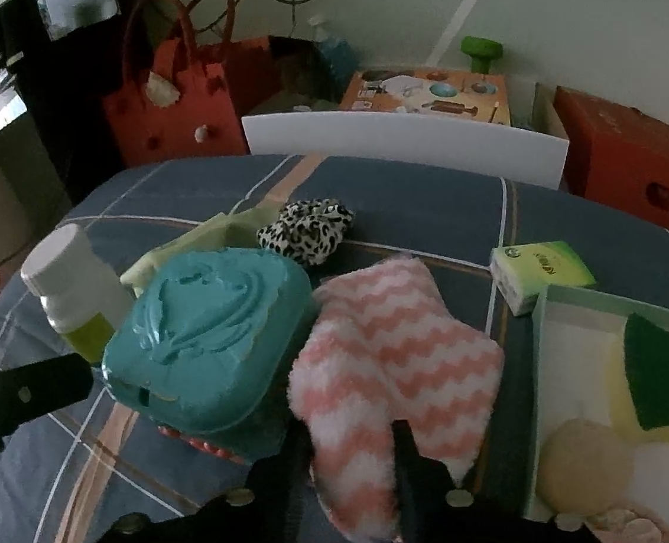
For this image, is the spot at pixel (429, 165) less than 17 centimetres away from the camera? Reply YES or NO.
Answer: NO
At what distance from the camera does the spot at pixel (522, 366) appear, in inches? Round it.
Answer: 7 inches
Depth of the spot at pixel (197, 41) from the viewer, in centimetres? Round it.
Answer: 64 centimetres
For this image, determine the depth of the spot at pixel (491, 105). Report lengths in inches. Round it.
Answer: 16 inches
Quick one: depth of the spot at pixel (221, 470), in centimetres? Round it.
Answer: 16 centimetres
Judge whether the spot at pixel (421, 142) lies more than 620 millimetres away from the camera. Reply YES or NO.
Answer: NO
